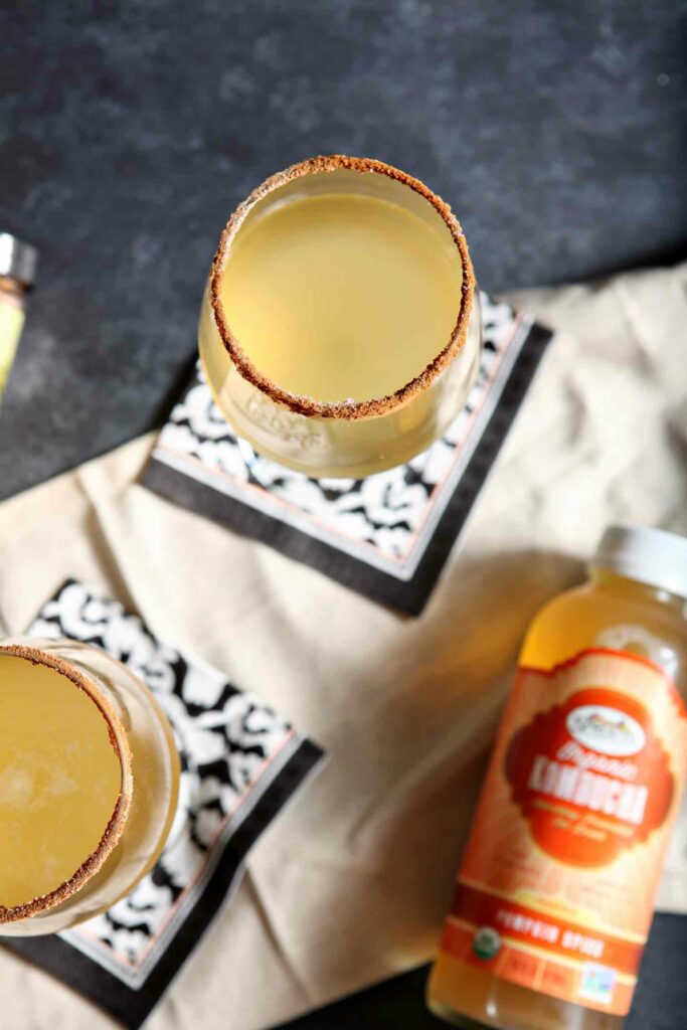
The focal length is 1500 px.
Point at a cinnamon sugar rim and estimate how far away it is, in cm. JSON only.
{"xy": [342, 404], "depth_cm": 40.2}
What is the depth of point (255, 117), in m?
0.586
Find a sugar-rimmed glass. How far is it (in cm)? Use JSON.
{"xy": [341, 421], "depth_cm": 41.1}
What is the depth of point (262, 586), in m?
0.550
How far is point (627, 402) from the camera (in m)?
0.559
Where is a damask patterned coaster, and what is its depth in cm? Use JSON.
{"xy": [369, 510], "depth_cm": 54.4}
